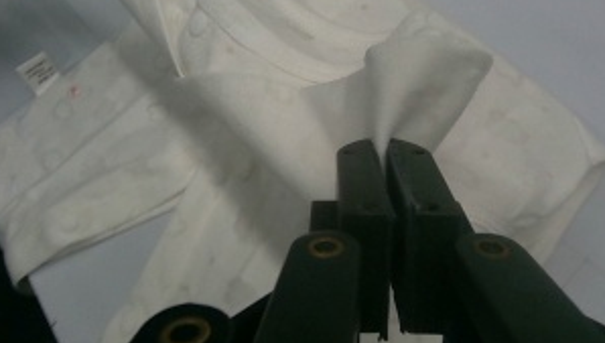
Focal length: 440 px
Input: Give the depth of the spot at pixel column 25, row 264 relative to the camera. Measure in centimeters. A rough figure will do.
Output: 25 centimeters.
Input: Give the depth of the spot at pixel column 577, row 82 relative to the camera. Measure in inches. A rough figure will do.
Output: 8 inches.
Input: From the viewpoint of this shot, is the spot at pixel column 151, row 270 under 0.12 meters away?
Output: Nope.
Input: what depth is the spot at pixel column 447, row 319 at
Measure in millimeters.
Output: 77 millimeters.
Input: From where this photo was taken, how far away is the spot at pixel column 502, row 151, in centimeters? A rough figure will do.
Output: 20 centimeters.
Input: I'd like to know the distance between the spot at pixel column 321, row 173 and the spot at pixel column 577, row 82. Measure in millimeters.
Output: 164 millimeters.
